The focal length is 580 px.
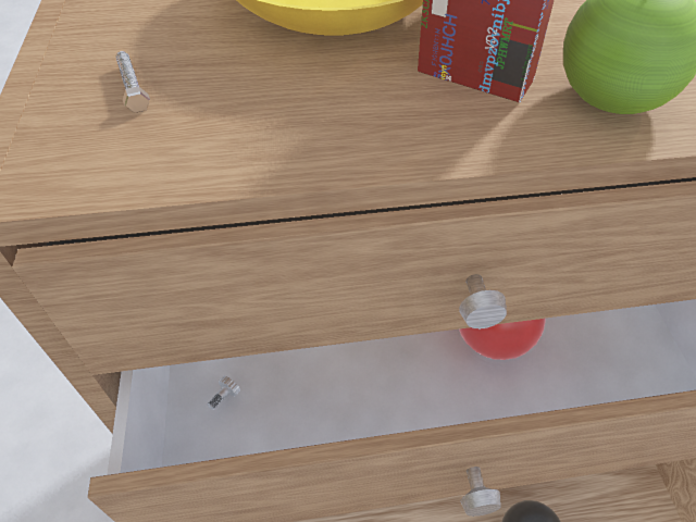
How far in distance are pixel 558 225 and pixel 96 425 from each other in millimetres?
843

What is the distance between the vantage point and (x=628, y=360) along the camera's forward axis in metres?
0.52

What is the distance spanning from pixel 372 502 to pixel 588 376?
22.4 centimetres

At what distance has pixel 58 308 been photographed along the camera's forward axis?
0.32 m

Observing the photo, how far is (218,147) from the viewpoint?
320 mm

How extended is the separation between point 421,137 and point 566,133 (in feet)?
0.27

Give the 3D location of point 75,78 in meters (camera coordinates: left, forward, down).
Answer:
(0.165, 0.364, -0.111)

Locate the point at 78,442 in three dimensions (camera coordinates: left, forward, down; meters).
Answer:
(0.411, 0.916, 0.278)

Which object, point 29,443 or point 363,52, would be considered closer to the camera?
point 363,52

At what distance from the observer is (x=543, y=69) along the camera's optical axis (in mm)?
364

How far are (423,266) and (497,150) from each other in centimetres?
7.7

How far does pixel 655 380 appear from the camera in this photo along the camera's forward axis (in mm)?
504

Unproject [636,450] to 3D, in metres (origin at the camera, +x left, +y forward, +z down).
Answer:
(-0.217, 0.425, 0.142)

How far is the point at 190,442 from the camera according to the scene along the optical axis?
48.2 cm

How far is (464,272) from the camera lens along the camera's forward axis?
344mm

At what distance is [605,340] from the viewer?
1.743 feet

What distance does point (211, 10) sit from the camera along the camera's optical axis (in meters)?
0.42

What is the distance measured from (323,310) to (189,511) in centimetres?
16.8

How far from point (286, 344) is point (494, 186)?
0.17m
